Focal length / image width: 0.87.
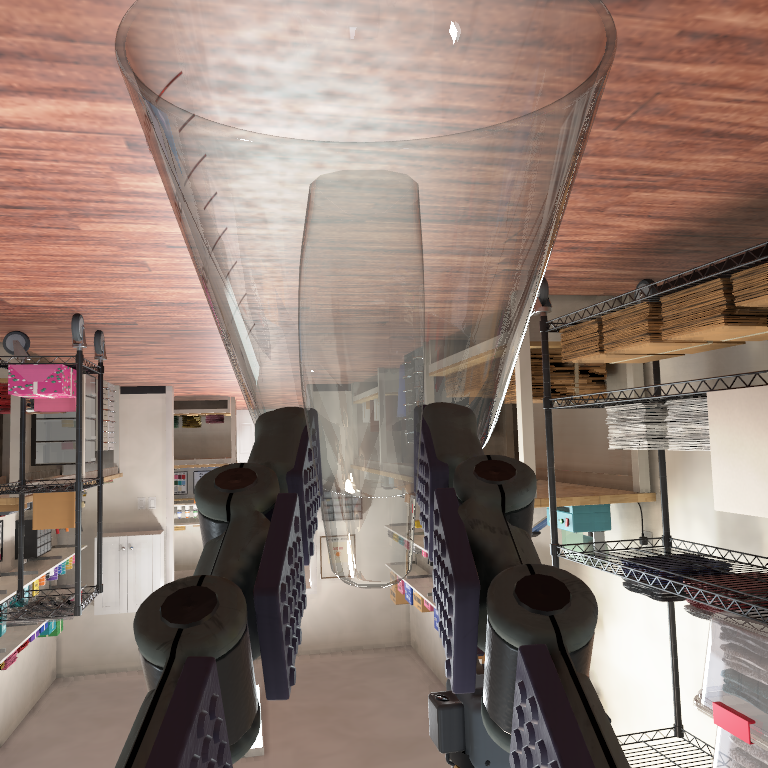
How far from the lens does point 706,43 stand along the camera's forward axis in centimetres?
103.4

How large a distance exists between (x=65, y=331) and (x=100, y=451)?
63.7 centimetres

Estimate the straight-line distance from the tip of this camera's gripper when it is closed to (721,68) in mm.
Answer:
1241

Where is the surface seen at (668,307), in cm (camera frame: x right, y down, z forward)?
(78.0, -21.0, 185.2)

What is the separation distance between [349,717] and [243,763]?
974 millimetres

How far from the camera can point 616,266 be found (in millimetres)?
2412

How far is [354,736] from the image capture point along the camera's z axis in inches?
192.62

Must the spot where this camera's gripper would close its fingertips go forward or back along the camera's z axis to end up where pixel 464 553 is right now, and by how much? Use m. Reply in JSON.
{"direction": "back", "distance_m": 0.036}

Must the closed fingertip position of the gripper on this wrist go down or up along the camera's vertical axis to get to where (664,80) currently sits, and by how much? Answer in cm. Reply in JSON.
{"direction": "up", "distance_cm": 53.5}

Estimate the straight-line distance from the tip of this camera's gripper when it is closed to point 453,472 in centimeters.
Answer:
2.1

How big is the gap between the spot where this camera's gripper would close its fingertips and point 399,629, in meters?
7.318

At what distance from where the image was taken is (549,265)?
2370mm

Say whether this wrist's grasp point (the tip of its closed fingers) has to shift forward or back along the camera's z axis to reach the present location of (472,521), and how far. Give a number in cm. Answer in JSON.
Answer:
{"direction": "back", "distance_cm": 2.9}

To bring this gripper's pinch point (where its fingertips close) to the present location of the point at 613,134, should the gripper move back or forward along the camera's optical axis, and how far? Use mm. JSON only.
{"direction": "forward", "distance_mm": 1203}

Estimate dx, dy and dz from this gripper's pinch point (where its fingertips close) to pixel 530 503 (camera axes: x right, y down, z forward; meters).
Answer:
(0.029, -0.001, -0.018)

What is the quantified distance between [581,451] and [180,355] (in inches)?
103.65

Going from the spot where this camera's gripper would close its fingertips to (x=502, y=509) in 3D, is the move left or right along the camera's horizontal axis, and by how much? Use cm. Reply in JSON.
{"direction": "right", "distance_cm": 2.4}

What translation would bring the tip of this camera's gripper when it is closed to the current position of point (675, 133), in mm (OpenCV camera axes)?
(584, -521, 1207)

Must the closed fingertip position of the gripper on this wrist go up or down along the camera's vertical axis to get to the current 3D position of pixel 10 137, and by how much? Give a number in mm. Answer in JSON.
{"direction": "up", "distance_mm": 489}

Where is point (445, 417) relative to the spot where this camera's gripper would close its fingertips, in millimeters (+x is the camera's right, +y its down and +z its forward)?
(16, -15, 3)
